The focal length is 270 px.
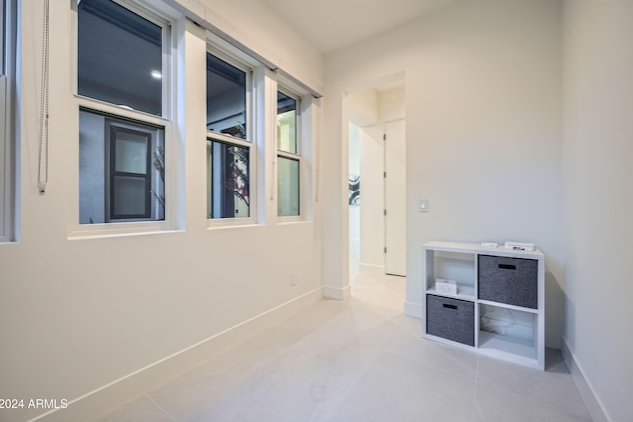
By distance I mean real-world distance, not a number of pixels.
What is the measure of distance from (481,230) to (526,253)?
50 centimetres

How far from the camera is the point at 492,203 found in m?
2.34

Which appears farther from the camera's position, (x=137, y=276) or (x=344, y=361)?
(x=344, y=361)

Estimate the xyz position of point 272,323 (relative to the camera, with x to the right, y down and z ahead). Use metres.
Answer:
(-0.42, 1.06, 2.56)

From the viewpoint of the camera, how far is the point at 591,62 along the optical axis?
1512 mm

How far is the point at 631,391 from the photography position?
1089mm

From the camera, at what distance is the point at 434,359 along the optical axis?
195 cm

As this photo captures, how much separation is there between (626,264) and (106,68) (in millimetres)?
2847

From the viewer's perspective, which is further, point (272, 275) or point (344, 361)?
point (272, 275)

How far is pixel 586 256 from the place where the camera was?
1.59 metres

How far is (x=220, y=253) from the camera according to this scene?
212 cm

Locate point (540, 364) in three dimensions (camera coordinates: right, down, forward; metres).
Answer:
(1.51, 1.03, 1.83)

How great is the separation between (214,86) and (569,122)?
270 cm

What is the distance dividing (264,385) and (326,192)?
2.14 metres

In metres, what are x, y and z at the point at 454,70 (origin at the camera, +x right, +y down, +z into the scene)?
(1.28, -1.30, 2.51)

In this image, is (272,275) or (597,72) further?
(272,275)

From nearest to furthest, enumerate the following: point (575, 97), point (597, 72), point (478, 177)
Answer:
point (597, 72), point (575, 97), point (478, 177)

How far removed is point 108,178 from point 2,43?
718mm

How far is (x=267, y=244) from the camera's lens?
2558 mm

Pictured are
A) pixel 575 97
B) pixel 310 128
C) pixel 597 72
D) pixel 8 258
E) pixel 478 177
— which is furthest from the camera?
pixel 310 128

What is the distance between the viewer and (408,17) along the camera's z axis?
268 cm

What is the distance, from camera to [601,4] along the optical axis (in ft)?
4.53

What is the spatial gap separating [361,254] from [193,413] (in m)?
3.64
